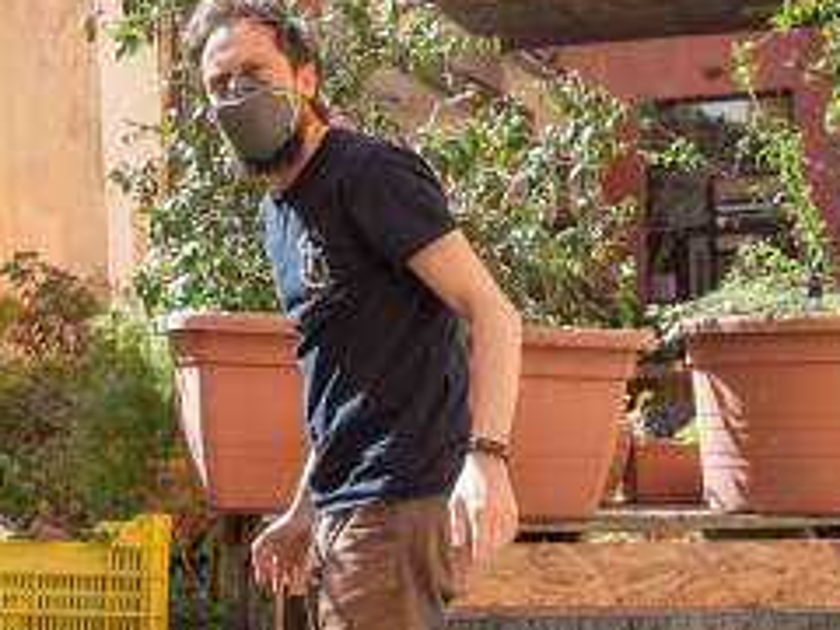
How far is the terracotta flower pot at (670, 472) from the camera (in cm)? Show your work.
Edge pixels: (628, 469), (700, 469)
Actual span ≈ 24.7 cm
Apparent span = 700 - 628 = 72 px
Focal length ≈ 2040 px
Distance = focal length * actual span / apparent span = 2040 * 24.7 / 72 = 699.8 cm
